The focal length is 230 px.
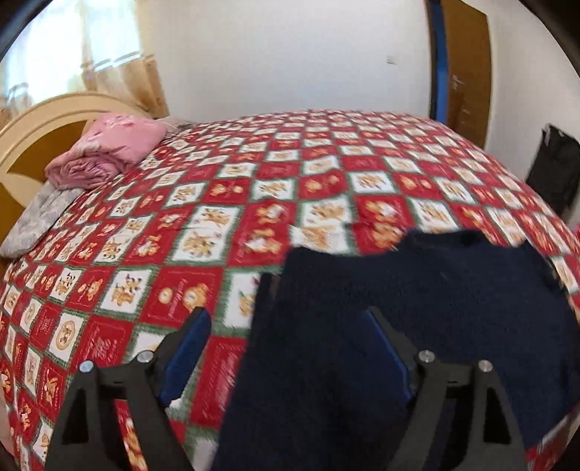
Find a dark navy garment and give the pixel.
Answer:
(433, 315)

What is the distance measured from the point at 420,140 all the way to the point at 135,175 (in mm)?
975

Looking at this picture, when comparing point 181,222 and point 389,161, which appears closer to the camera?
point 181,222

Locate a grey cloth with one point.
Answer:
(37, 215)

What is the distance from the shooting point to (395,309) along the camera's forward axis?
188 mm

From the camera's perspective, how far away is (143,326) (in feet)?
0.673

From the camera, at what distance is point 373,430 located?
0.106m

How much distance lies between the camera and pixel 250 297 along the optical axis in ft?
0.793

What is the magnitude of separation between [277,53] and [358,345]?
2119mm

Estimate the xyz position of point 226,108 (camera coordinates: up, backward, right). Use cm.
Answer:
(110.8, -170.8, -53.7)

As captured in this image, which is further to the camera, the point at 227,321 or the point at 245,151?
the point at 245,151

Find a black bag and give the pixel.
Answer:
(555, 174)

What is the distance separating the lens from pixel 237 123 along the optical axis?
3.370ft

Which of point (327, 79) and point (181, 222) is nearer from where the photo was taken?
point (181, 222)

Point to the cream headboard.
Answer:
(26, 125)

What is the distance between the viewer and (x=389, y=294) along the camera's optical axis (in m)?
0.203

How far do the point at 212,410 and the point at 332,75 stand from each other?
221.0 centimetres

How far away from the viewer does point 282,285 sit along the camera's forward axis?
0.727ft

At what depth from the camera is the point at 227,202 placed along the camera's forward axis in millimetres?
407

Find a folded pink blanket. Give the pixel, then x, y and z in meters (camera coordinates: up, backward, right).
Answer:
(108, 152), at (0.337, -0.632, -0.695)

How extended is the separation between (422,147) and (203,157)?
680mm

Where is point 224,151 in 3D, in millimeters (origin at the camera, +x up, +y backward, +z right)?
(262, -657, -201)
